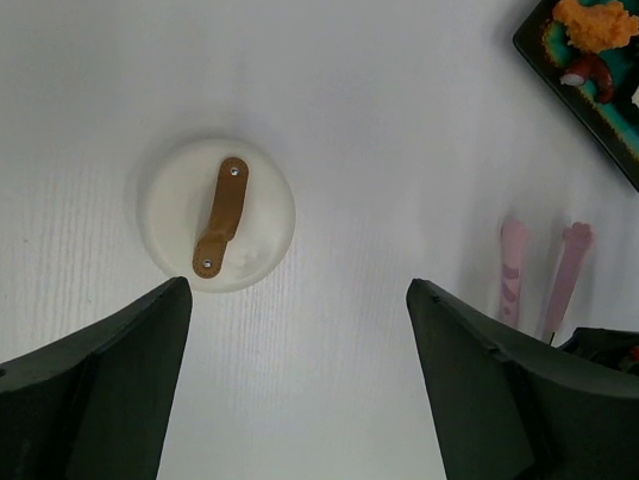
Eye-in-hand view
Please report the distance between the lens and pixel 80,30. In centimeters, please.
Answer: 28.7
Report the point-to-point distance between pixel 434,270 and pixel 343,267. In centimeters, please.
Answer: 8.0
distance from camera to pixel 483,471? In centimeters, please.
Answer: 9.3
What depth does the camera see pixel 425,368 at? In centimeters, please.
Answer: 13.7
